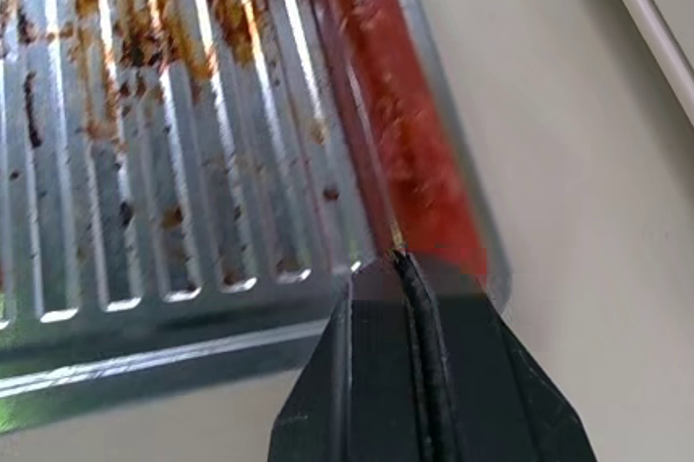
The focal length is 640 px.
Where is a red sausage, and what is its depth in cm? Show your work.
Location: (420, 166)
Edge pixels: (369, 125), (433, 105)
Size in pixels = √((433 - 369)² + (125 - 105)²) = 67 px
Real size ≈ 1.8 cm
Depth = focal length × real size / size in pixels = 640 × 1.8 / 67 = 17.2 cm
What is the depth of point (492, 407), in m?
0.062
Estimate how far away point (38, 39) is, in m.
0.158
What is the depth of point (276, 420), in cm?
6.6
